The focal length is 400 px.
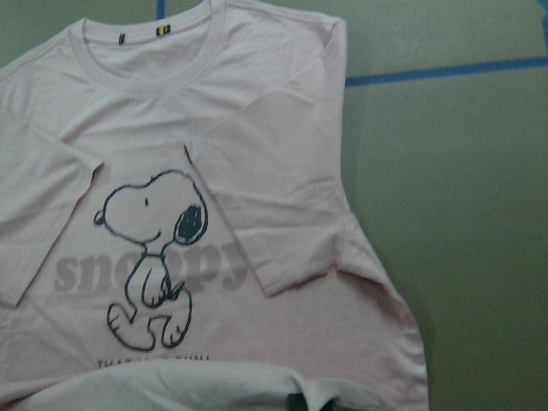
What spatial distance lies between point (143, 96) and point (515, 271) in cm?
40.3

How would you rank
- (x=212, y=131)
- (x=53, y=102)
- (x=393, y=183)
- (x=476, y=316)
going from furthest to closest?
(x=53, y=102)
(x=212, y=131)
(x=393, y=183)
(x=476, y=316)

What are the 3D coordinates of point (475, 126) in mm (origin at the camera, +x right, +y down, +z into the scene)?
(192, -75, 379)

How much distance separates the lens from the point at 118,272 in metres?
0.39

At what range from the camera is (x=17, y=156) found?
43.4 cm

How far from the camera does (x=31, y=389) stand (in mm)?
363

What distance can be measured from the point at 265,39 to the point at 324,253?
23.5cm

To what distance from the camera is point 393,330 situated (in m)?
0.34

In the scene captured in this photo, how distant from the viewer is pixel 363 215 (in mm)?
376

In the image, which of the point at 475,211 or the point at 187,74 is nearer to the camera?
the point at 475,211

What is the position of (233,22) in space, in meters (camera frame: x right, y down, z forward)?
(-0.045, -0.197, 0.431)

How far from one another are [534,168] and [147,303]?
14.99 inches

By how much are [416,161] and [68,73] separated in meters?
0.40

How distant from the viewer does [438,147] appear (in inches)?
14.90

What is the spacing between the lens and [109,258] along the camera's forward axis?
393 mm

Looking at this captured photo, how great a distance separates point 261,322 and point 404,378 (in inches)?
5.03

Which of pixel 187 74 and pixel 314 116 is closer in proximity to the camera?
pixel 314 116

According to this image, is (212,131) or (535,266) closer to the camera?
(535,266)

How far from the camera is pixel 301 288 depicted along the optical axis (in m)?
0.36

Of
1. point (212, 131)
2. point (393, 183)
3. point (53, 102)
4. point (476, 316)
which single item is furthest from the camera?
point (53, 102)

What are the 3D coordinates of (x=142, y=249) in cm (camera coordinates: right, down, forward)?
(-13.0, 4.5, 38.9)

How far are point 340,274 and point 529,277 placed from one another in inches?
6.35

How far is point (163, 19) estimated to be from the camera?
0.46 m
